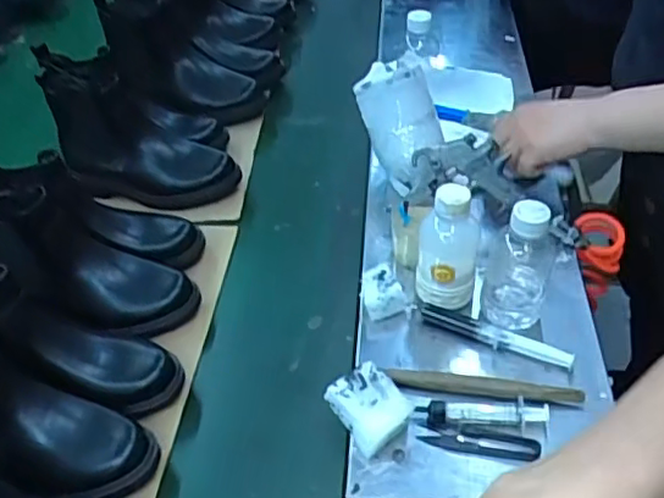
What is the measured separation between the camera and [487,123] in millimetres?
891

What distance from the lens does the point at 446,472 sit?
1.856 feet

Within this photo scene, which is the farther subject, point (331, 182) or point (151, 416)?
point (331, 182)

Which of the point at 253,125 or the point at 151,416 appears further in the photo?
the point at 253,125

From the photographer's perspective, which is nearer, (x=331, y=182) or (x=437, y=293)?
(x=437, y=293)

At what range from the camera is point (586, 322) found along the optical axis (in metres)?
0.699

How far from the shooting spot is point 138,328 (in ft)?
2.432

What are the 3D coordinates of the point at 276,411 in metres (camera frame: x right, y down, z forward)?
(-0.055, 0.163, 0.682)

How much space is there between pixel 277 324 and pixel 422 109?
292 millimetres

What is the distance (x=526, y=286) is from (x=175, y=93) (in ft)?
2.101

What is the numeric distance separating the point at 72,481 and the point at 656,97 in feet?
2.132

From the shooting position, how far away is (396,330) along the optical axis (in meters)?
0.696

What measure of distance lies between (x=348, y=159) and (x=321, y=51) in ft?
1.296

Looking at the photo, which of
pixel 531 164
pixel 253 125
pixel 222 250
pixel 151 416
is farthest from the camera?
pixel 253 125

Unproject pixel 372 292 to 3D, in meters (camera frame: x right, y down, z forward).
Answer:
(0.041, 0.043, 0.684)

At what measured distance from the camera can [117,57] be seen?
1.042 m

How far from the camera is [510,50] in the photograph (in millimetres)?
1127

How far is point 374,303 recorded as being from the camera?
0.676m

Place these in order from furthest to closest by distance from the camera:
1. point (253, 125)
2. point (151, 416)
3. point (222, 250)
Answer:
point (253, 125), point (222, 250), point (151, 416)

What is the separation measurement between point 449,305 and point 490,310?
0.136 feet

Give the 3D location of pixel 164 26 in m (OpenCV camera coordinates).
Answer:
(-0.250, -0.331, 1.016)

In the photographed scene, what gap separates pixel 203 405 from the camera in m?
0.700

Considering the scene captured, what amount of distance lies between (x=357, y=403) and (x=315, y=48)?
32.34 inches
